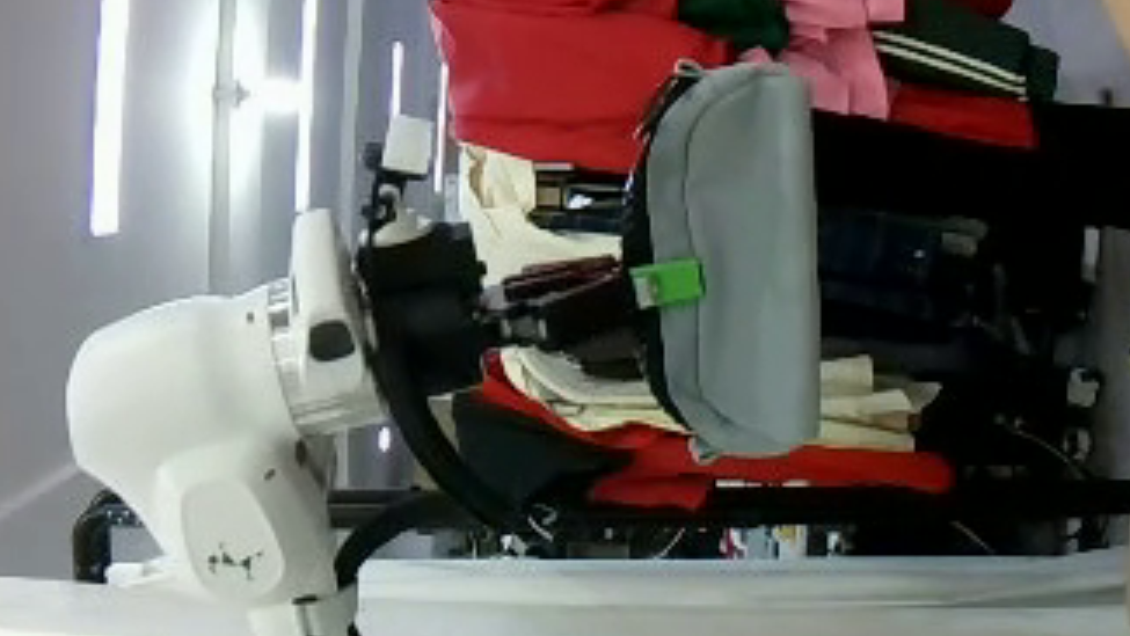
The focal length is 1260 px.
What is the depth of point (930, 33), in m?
1.794
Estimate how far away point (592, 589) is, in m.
2.208
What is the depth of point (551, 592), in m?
2.172
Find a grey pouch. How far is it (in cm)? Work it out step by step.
Position in the image: (728, 182)
Opposite edges: (717, 72), (730, 454)
Span in pixels = sqrt((730 - 717)^2 + (454 - 72)^2) = 382 px
Actual span: about 21.0 cm
Distance = focal length * actual span / span in pixels = 1260 * 21.0 / 382 = 69.3 cm
